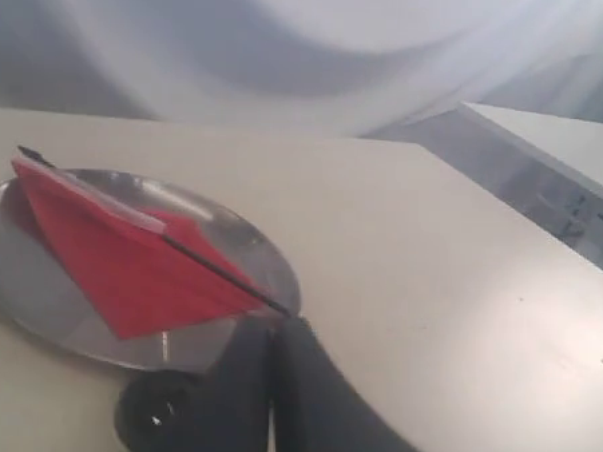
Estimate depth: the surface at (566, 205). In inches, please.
65.4 inches
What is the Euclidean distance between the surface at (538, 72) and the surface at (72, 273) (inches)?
80.6 inches
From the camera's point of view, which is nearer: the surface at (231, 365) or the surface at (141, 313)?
the surface at (231, 365)
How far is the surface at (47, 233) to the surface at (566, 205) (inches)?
56.2 inches
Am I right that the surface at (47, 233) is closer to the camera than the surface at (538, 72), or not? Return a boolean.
true
